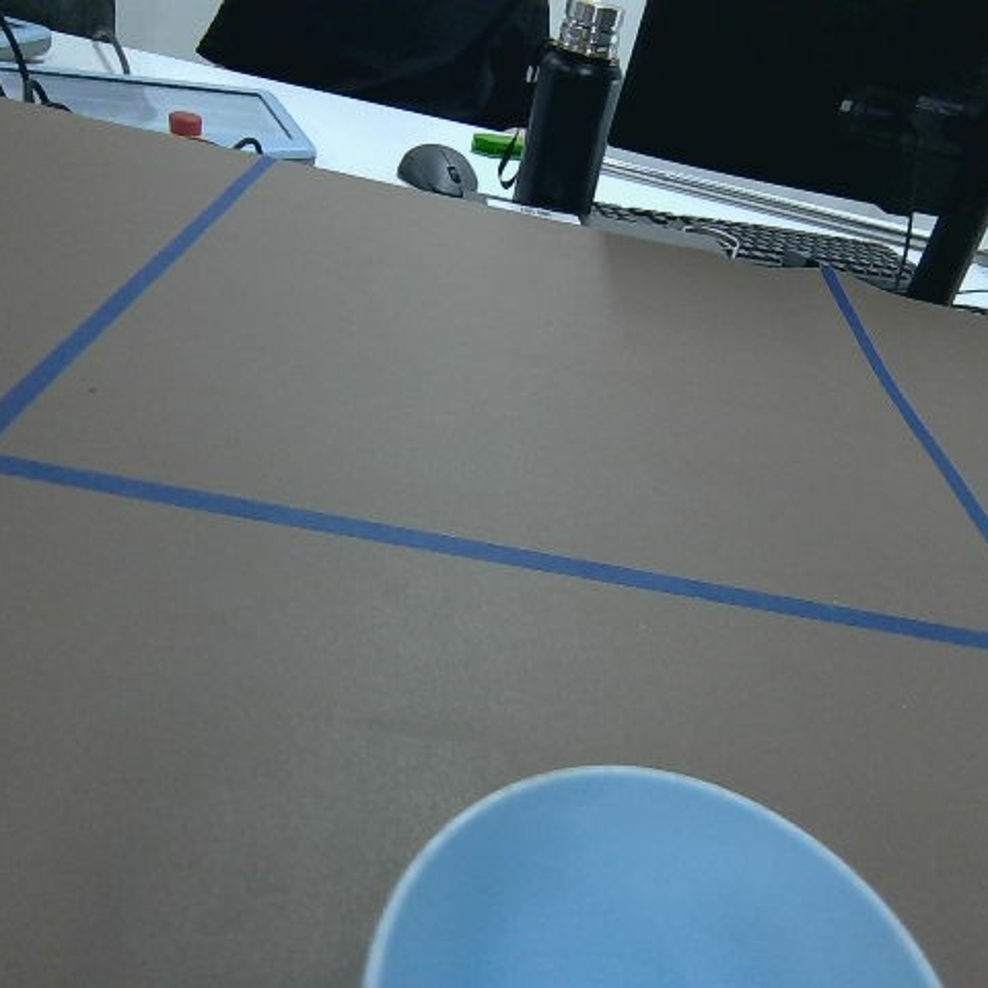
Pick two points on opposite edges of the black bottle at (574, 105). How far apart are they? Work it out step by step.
Physical size ≈ 6.5 cm
Opposite edges: (534, 98), (613, 113)
Apparent size = sqrt((613 - 534)^2 + (113 - 98)^2) = 80 px
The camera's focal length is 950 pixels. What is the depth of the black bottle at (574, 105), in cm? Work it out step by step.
Distance from the camera = focal length * physical size / apparent size = 950 * 6.5 / 80 = 77.2 cm
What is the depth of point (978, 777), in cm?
29.1
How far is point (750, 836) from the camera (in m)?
0.147
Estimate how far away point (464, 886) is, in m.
0.140
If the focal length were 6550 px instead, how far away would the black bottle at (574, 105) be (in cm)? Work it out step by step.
Distance from the camera = focal length * physical size / apparent size = 6550 * 6.5 / 80 = 532.2 cm
